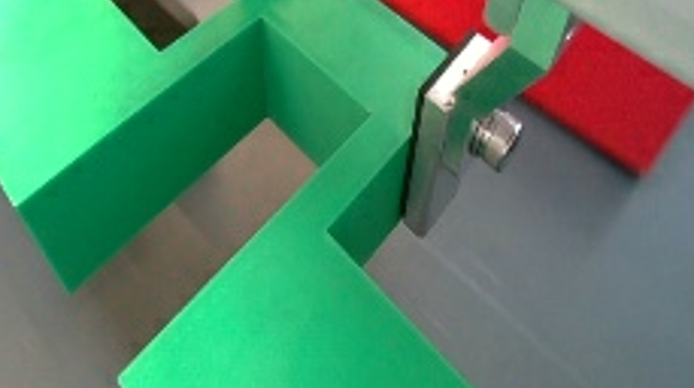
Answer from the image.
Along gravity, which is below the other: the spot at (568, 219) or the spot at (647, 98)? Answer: Of the spot at (568, 219) and the spot at (647, 98), the spot at (568, 219) is lower.
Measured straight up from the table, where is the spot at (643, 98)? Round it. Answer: The spot at (643, 98) is 3 cm above the table.
